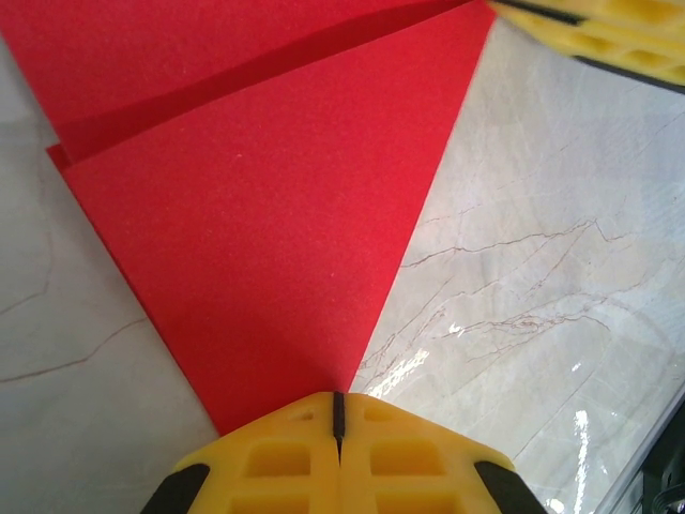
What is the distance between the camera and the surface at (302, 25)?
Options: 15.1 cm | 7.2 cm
7.2 cm
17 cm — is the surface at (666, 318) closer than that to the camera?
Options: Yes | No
No
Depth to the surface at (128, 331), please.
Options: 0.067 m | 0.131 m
0.067 m
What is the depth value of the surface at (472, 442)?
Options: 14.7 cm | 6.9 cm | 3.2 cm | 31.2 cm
6.9 cm
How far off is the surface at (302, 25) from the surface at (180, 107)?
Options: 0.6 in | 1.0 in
1.0 in
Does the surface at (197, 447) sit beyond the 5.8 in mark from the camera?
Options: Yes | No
No
